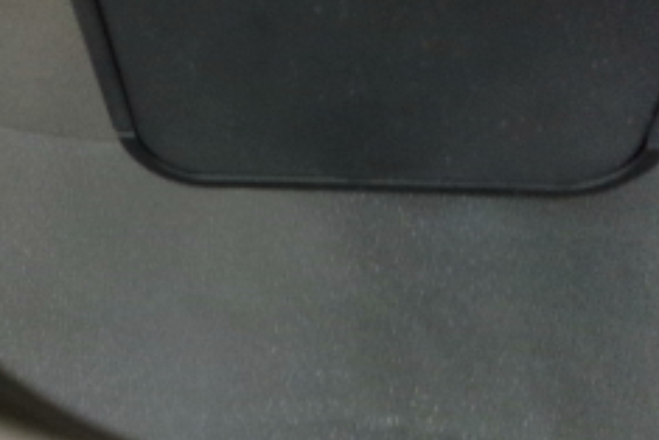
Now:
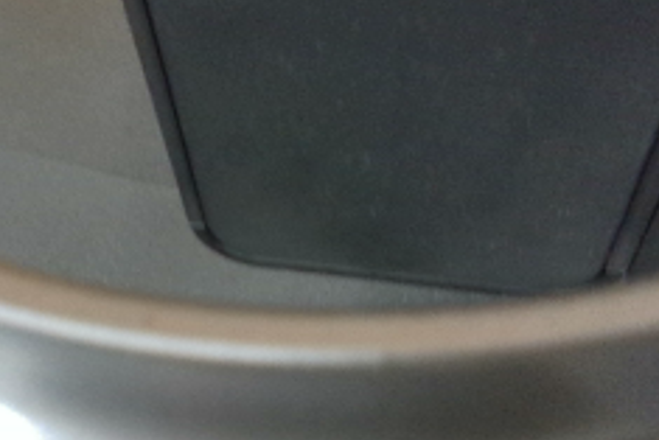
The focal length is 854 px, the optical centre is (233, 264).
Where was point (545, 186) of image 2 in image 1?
[577, 27]
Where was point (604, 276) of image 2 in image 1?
[644, 152]
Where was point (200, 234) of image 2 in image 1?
[131, 146]
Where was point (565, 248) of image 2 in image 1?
[596, 118]
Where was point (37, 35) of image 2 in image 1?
out of view
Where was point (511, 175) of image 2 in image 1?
[535, 14]
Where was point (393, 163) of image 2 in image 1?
[381, 12]
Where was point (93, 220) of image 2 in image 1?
[8, 183]
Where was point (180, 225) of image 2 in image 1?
[110, 183]
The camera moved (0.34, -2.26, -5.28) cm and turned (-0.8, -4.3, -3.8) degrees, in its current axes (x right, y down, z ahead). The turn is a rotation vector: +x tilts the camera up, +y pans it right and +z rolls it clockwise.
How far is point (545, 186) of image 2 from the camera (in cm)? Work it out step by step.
In image 1: (577, 27)
Lens distortion: small
With the camera's turn undone = (577, 27) rotated by (0.8, 4.3, 3.8) degrees = (672, 32)
Shift in y = 32 - 186 = -154 px
Pixels from centre = 32 - 264 = -232 px
Depth = (focal length × move down - pixels from centre × move ahead) / shift = (854 × (-2.26) - (-232) × (-5.28)) / (-154) = (-1930.04 - 1224.96) / (-154) = -3155 / (-154) = 20.5 cm
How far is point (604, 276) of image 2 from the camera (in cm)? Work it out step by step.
In image 1: (644, 152)
Lens distortion: small
With the camera's turn undone = (644, 152) rotated by (0.8, 4.3, 3.8) degrees = (734, 166)
Shift in x = 734 - 604 = 130 px
Pixels from centre = 734 - 233 = 501 px
Depth = (focal length × move right - pixels from centre × move ahead) / shift = (854 × 0.34 - 501 × (-5.28)) / 130 = (290.36 - (-2645.28)) / 130 = 2935.64 / 130 = 22.6 cm
